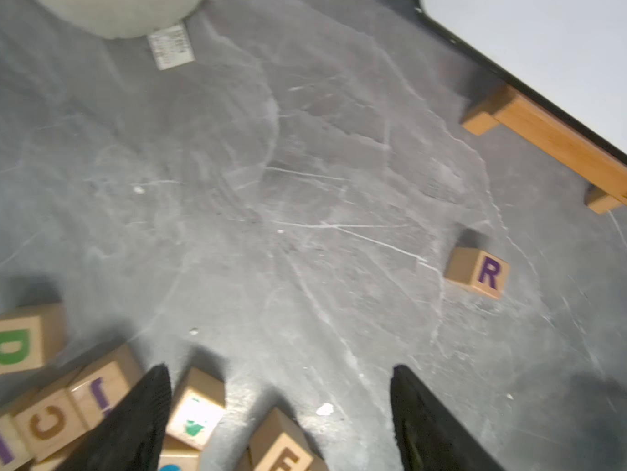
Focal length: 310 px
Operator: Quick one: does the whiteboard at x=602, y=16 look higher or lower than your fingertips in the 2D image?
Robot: The whiteboard at x=602, y=16 is higher in the 2D image.
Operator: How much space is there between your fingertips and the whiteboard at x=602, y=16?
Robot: About 27.3 cm straight-line.
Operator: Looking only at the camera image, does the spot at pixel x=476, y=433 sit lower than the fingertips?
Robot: Yes.
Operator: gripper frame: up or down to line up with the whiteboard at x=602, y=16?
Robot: It's up in the gripper's frame.
